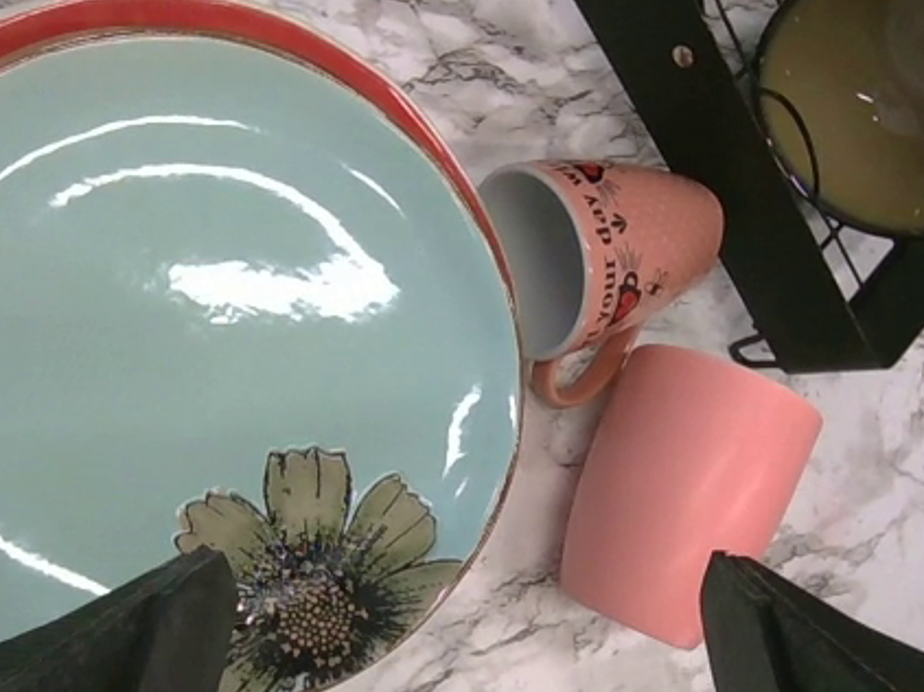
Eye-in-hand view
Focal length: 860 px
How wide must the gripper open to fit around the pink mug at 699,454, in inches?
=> Around 3.0 inches
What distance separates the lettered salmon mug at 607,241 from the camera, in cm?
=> Around 28.5 centimetres
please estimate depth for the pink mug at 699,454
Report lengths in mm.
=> Around 312 millimetres
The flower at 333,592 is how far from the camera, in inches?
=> Around 11.1 inches
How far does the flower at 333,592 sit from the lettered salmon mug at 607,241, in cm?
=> Around 14.7 centimetres
